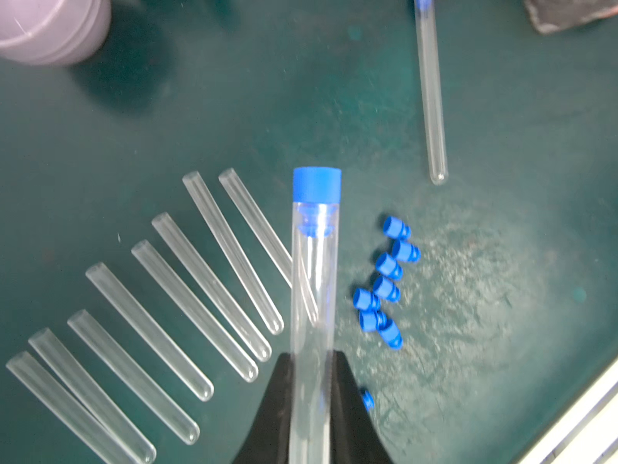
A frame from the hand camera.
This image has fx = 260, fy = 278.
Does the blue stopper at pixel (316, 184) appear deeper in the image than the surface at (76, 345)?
no
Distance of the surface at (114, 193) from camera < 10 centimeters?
no
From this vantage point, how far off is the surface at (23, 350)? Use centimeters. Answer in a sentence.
Measured from the camera, the surface at (23, 350) is 24.7 centimeters away.
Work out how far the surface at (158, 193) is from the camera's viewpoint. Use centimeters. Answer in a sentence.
The range from the camera to the surface at (158, 193) is 23.5 centimeters.
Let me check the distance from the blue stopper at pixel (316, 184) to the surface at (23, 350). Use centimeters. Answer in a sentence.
distance from the blue stopper at pixel (316, 184) to the surface at (23, 350) is roughly 33.8 centimeters
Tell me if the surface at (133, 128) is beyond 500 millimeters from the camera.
no
